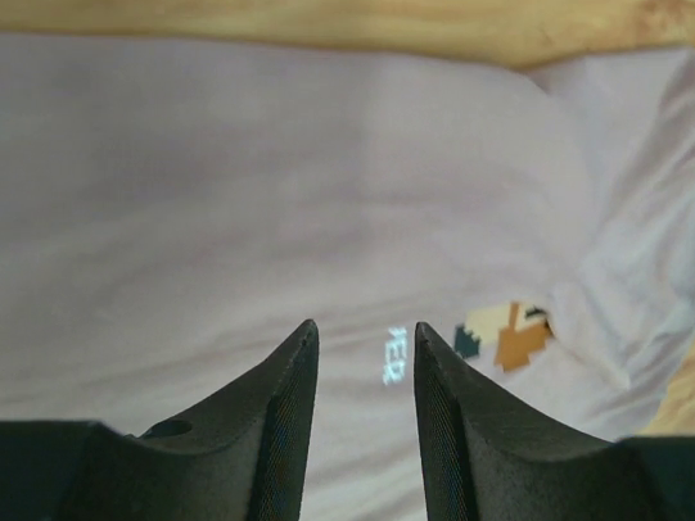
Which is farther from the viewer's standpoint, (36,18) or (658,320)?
(658,320)

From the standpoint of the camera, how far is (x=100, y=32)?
0.471ft

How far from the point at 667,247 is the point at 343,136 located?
282mm

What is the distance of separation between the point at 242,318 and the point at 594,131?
20.0 cm

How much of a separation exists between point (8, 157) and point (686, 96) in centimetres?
32.7

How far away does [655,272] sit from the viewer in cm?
35.4

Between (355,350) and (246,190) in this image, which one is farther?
(355,350)

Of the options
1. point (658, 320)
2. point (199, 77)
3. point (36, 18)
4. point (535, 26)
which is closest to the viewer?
point (36, 18)

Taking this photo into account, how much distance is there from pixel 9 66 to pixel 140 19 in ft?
0.12

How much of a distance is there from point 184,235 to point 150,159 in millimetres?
28

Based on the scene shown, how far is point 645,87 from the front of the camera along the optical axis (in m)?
0.26

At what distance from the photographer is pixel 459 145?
216 mm

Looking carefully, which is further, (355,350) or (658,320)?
(658,320)

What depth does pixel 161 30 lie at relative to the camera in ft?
0.49

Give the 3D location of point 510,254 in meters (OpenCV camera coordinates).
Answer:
(0.087, -0.003, 0.262)

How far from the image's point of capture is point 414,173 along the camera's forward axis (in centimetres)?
21.1

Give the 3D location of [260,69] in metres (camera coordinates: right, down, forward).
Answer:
(-0.029, -0.063, 0.166)

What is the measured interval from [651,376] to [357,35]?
40.9cm

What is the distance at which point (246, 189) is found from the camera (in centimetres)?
17.9

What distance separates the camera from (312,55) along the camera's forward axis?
0.569 ft

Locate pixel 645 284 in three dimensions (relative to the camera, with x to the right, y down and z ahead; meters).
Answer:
(0.217, 0.017, 0.353)

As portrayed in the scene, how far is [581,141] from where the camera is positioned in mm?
253

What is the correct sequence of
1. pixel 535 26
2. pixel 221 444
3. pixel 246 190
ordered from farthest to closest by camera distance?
pixel 535 26 → pixel 246 190 → pixel 221 444
